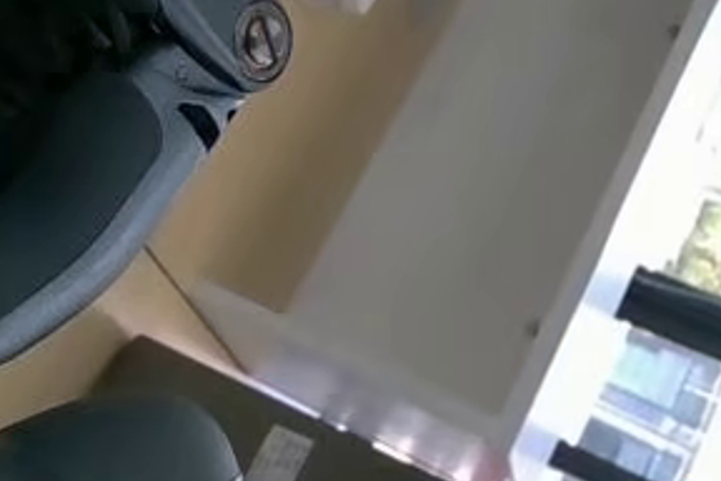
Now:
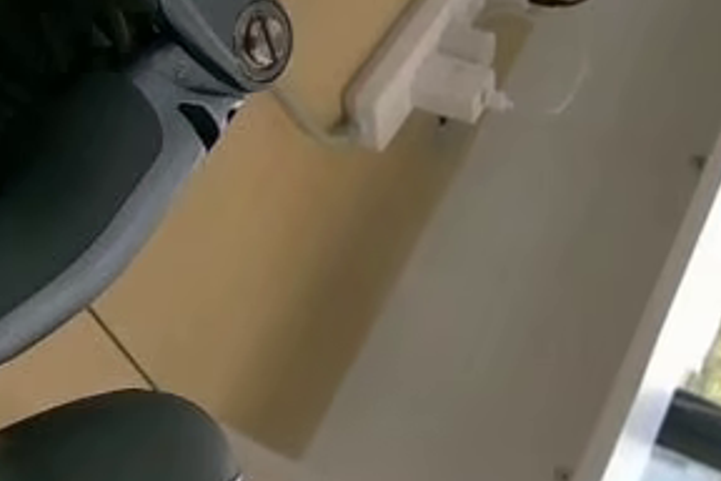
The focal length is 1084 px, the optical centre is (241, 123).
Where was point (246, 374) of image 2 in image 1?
[231, 234]
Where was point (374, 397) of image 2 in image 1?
[353, 257]
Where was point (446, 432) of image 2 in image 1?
[423, 289]
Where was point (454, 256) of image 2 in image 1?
[433, 123]
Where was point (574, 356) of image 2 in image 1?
[547, 218]
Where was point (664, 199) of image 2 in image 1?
[640, 67]
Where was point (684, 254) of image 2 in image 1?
[655, 114]
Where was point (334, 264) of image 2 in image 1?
[315, 127]
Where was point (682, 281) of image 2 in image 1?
[652, 140]
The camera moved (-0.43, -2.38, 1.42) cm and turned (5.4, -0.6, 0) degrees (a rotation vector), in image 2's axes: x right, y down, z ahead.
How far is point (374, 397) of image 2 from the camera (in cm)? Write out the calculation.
Same point in image 1: (353, 257)
Lens distortion: small
Without the rotation = (353, 257) rotated by (-5.4, 0.6, 0) degrees = (366, 362)
Shift in y = 362 - 397 = -35 px
Pixels from centre = 362 - 123 = 239 px
Depth = (focal length * move down - pixels from centre * move ahead) / shift = (1084 * (-2.38) - 239 * 1.42) / (-35) = (-2579.92 - 339.38) / (-35) = -2919.3 / (-35) = 83.4 cm
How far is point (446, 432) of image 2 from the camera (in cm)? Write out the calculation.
Same point in image 1: (423, 289)
Lens distortion: small
Without the rotation = (423, 289) rotated by (-5.4, 0.6, 0) degrees = (438, 396)
Shift in y = 396 - 432 = -36 px
Pixels from centre = 396 - 123 = 273 px
Depth = (focal length * move down - pixels from centre * move ahead) / shift = (1084 * (-2.38) - 273 * 1.42) / (-36) = (-2579.92 - 387.66) / (-36) = -2967.58 / (-36) = 82.4 cm
